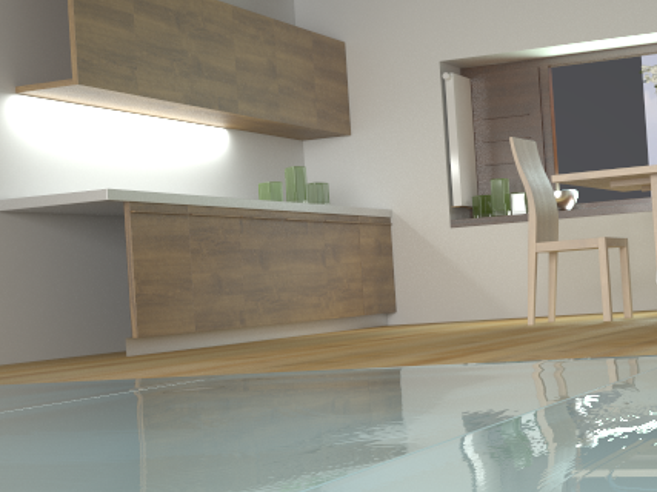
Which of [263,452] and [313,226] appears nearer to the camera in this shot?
[263,452]

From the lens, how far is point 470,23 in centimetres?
923

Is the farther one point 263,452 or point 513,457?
point 263,452

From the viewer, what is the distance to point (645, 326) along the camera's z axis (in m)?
5.84

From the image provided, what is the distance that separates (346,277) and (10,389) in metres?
4.62

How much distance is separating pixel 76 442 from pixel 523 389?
93 cm

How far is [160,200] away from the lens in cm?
693

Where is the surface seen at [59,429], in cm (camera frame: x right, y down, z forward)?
(-51, 35, 267)

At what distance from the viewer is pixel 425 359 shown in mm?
4388

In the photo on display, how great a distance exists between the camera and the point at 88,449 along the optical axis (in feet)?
7.31

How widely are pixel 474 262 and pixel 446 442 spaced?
24.0ft

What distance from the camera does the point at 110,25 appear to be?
714cm

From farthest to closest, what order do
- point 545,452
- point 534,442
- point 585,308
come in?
1. point 585,308
2. point 534,442
3. point 545,452

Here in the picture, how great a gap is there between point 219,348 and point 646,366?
401 centimetres

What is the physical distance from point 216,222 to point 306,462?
18.5 ft

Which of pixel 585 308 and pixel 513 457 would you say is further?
pixel 585 308

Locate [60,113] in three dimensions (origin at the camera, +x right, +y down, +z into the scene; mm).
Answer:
(-1394, -697, 7344)

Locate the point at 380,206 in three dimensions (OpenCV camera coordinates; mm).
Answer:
(367, -273, 9512)

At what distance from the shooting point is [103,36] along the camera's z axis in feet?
23.2

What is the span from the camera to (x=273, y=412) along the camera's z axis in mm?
2687

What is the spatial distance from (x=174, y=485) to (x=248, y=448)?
37 cm

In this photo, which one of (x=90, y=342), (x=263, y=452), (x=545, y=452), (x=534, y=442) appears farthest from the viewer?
(x=90, y=342)

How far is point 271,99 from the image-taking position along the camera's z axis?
8.62m
